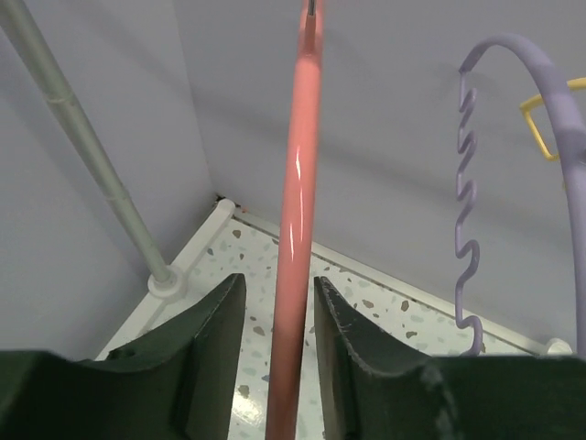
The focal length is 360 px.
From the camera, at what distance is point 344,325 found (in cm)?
9.0

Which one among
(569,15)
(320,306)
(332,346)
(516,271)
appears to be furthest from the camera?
(516,271)

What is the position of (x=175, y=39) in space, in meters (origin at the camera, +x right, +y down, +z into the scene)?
(-0.160, -0.237, 0.459)

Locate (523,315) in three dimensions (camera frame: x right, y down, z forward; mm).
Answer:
(349, 144, 549)

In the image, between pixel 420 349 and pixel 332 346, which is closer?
pixel 332 346

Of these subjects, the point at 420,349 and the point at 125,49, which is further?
the point at 420,349

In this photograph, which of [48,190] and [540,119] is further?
[48,190]

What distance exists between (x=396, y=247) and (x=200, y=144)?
0.370m

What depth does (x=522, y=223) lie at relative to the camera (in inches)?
16.91

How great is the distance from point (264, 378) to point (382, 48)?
456mm

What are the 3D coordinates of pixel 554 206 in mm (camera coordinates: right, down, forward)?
(285, -18, 394)

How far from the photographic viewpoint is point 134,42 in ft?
1.337

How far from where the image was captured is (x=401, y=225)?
20.91 inches

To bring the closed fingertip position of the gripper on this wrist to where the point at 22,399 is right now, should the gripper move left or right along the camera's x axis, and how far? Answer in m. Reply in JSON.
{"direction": "left", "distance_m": 0.016}

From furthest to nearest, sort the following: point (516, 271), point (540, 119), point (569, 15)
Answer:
point (516, 271) > point (540, 119) > point (569, 15)

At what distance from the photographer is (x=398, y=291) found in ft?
1.987

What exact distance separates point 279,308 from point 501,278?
49.3cm

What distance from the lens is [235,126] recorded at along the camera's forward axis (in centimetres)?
54.2

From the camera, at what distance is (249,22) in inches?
15.72

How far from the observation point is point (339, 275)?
61.8 cm

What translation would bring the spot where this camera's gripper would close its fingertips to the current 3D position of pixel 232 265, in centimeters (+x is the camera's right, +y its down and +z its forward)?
(-10.8, 4.9, 47.4)

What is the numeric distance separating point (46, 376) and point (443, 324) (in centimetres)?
61.8

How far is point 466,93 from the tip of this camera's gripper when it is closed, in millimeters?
308

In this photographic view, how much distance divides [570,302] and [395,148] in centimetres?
32.9

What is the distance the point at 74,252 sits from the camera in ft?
1.492

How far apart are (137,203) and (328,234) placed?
31.4 centimetres

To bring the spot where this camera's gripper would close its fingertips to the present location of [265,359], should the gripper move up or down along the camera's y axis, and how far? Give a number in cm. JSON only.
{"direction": "down", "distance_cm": 18.1}
